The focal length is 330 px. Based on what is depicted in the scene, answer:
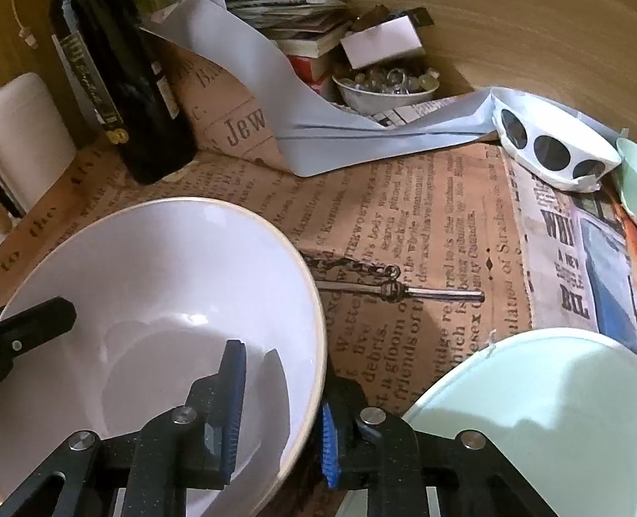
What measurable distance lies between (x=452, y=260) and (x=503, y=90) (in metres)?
0.220

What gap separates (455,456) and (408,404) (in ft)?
0.248

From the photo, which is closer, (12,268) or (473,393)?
(473,393)

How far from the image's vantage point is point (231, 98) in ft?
0.809

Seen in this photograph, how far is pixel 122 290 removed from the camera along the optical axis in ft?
0.520

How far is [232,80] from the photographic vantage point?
0.239 m

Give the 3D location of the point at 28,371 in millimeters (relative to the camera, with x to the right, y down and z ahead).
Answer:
(-141, 56, 112)

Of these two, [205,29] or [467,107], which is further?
[467,107]

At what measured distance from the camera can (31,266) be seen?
8.68 inches

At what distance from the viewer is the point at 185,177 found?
10.24 inches

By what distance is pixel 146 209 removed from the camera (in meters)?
0.150

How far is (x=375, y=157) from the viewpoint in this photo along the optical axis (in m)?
0.261

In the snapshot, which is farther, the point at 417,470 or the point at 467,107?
the point at 467,107

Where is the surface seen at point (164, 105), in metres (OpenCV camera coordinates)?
(-0.129, -0.135, 0.246)

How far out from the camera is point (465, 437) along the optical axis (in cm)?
7.0

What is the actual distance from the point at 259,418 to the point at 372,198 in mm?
166

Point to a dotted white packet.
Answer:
(550, 146)

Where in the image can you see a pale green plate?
[550,454]

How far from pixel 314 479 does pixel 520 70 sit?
0.403 m
